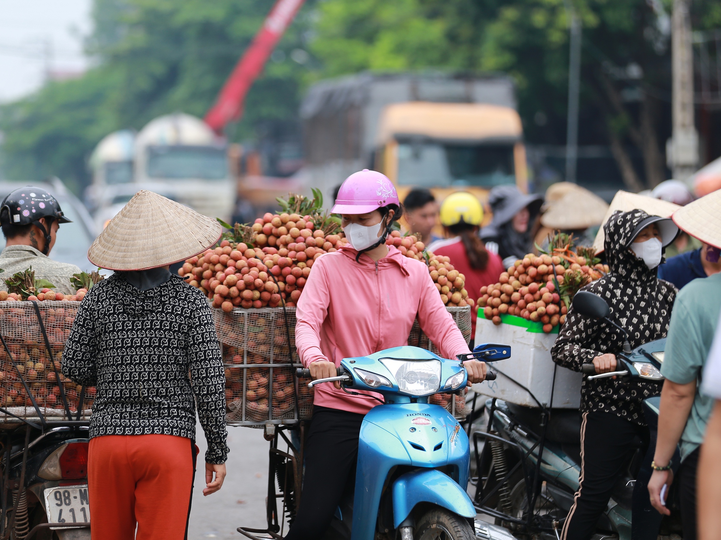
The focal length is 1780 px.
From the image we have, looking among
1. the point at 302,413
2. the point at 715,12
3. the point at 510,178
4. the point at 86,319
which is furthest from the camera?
the point at 715,12

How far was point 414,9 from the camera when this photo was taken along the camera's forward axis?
6015 cm

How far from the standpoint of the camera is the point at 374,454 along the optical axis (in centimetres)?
656

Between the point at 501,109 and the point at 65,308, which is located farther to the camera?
the point at 501,109

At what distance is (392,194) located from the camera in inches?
284

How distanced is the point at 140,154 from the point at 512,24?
49.7 ft

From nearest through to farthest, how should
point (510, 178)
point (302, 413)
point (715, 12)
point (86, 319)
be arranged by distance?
point (86, 319), point (302, 413), point (510, 178), point (715, 12)

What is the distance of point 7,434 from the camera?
25.2 feet

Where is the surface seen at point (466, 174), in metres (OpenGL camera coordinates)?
(2.05, 1.85, -34.46)

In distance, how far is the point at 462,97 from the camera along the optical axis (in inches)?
1437

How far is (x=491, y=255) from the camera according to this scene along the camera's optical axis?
473 inches

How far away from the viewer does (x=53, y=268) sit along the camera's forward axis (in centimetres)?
838

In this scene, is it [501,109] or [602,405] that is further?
[501,109]

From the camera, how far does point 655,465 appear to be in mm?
6005

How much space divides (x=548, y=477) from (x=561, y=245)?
1.45m

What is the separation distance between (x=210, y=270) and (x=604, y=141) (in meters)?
52.0

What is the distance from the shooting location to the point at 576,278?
339 inches

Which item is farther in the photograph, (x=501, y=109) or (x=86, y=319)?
(x=501, y=109)

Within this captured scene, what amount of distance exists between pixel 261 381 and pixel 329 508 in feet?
2.66

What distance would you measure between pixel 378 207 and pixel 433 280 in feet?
4.14

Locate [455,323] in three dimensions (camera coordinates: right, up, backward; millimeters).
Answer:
(410, -232, -7681)

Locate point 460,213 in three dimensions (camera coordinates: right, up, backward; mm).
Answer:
(682, 384, -12168)

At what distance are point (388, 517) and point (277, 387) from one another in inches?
40.9
